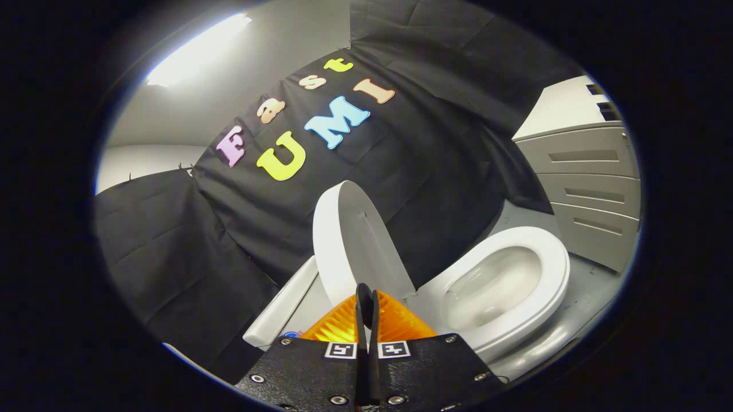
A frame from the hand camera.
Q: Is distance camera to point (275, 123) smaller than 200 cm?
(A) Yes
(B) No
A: (A)
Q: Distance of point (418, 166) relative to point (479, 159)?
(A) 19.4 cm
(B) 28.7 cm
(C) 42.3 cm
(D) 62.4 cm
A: (C)
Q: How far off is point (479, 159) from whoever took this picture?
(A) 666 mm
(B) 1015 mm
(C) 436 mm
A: (B)
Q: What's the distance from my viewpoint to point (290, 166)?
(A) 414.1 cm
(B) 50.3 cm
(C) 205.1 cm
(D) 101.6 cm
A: (D)
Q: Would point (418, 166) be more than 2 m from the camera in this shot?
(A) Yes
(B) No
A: (B)
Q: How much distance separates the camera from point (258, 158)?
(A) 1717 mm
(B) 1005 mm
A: (B)
